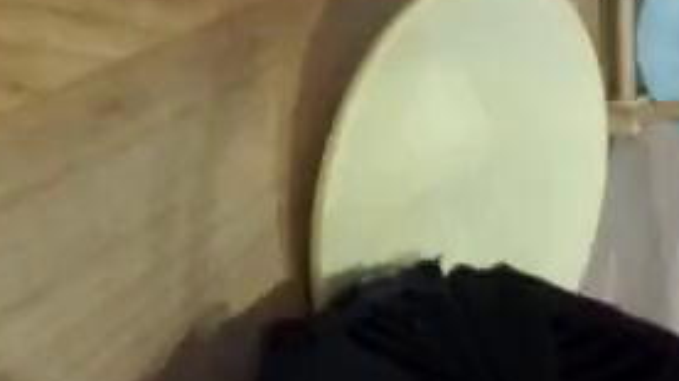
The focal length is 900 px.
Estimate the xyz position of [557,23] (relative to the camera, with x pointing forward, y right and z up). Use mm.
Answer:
(232, 53, 41)

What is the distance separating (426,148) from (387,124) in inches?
0.50

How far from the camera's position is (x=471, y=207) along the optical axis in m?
0.227

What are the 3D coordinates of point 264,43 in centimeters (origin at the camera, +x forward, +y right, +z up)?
(17.6, -1.5, 2.9)

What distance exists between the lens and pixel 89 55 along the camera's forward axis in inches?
5.20

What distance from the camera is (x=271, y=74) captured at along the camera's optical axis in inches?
7.03

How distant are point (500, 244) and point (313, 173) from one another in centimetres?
6.1

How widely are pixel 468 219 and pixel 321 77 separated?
0.055m

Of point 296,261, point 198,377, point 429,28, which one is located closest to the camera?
point 198,377

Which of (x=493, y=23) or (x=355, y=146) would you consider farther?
(x=493, y=23)

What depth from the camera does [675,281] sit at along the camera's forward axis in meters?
0.649

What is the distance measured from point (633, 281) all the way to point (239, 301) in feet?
1.304

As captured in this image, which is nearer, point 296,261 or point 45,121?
point 45,121

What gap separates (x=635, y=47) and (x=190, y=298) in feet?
1.197

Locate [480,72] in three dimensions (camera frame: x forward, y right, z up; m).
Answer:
(0.223, 0.034, 0.028)

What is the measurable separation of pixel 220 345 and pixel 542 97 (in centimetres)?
11.4

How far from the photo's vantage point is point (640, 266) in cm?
53.6

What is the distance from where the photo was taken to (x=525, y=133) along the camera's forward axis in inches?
9.17

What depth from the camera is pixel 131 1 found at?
14.1cm

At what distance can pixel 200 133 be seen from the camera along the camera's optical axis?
15.7 centimetres

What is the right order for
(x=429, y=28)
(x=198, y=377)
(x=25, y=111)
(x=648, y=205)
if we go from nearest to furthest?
1. (x=25, y=111)
2. (x=198, y=377)
3. (x=429, y=28)
4. (x=648, y=205)

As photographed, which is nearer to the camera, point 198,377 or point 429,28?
point 198,377

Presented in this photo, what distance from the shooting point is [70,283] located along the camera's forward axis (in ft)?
0.418
